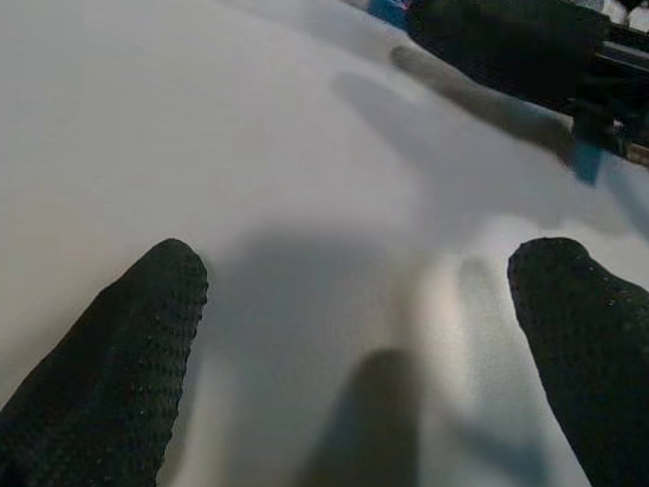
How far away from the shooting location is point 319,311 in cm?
11.5

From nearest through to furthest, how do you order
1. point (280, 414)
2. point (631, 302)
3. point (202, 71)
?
point (631, 302) < point (280, 414) < point (202, 71)

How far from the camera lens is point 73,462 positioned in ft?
0.183

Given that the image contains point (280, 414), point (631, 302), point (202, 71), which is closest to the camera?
point (631, 302)

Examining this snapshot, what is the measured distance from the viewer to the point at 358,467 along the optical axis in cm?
9.8

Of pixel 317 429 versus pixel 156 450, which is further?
pixel 317 429

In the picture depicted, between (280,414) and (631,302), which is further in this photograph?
(280,414)

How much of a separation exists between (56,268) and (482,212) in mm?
119

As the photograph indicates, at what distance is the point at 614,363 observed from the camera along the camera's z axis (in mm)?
68

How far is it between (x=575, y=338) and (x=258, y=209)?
3.09 inches

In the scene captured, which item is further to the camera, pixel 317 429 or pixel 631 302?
pixel 317 429

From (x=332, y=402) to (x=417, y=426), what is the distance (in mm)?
20

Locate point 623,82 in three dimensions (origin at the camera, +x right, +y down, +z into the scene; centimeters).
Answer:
(9.3, -5.0, 14.9)

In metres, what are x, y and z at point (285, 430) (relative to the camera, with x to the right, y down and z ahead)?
(-0.008, 0.038, 0.098)

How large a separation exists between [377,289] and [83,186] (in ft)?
0.251

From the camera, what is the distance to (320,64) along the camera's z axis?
6.58 inches

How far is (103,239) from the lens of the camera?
0.108 m

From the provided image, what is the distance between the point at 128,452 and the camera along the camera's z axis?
64mm

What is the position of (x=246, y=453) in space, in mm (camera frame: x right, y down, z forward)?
(-15, 41, 94)

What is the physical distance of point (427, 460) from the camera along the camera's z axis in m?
0.103

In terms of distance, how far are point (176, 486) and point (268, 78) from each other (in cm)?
11.9

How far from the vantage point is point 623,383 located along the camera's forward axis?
6.6 cm
